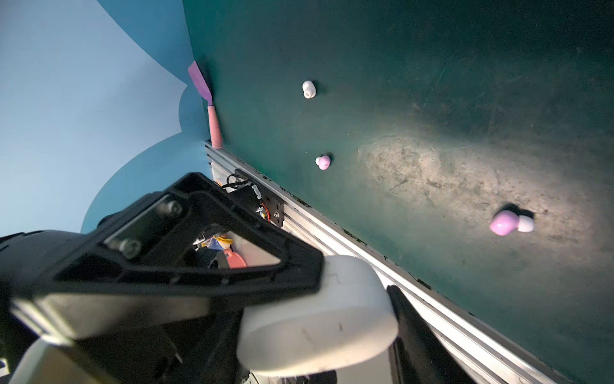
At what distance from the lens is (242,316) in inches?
3.16

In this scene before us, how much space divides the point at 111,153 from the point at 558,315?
2.760 feet

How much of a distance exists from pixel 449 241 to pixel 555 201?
0.294 ft

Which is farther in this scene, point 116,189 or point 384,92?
point 116,189

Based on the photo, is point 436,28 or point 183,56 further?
point 183,56

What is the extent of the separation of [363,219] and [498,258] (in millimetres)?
145

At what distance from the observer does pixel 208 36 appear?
47.3cm

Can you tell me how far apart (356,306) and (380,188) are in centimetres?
21.4

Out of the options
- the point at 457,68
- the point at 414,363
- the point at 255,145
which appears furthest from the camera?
the point at 255,145

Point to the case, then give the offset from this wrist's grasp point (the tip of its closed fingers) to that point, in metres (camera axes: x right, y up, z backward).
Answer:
(316,319), offset (0.003, 0.006, 0.024)

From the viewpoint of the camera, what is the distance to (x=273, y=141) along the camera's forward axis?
41.3 cm

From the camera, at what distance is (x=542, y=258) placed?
0.178m

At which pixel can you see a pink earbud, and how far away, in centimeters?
(324, 162), 31.2 centimeters

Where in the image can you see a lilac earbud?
[510, 223]

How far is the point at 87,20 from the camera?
0.458 meters

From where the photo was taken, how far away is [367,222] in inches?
11.95

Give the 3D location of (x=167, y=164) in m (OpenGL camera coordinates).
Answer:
(-0.438, 0.030, -0.664)

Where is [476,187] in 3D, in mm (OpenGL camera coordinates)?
(152, -11, -196)

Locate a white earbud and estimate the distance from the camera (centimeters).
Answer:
(309, 89), 29.0 centimeters

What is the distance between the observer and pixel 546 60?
0.473ft

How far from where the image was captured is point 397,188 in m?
0.253
